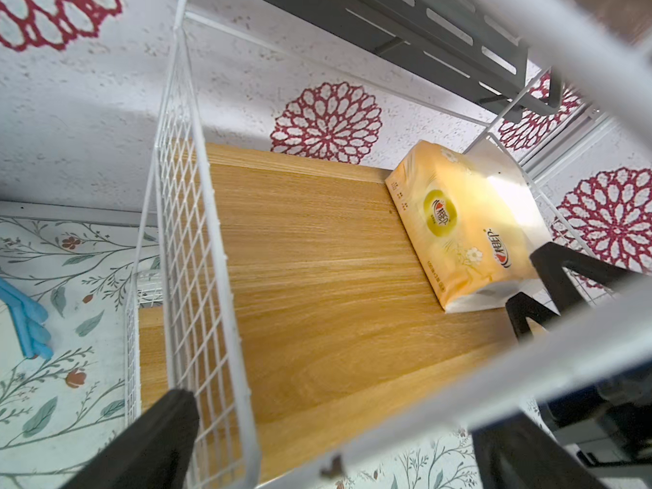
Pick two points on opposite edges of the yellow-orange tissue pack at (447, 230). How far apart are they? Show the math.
Physical size ≈ 7.5 cm
Edge pixels: (414, 246), (505, 203)
Size in the image = √((505 − 414)² + (246 − 203)²) = 101 px
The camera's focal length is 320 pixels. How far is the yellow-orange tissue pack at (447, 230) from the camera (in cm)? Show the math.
Depth = focal length × physical size ÷ size in the image = 320 × 7.5 ÷ 101 = 23.8 cm
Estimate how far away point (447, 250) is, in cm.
23.6
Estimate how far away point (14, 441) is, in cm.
26.6
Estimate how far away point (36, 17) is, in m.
0.279
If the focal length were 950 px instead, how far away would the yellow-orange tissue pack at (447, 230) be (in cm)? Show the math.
Depth = focal length × physical size ÷ size in the image = 950 × 7.5 ÷ 101 = 70.5 cm
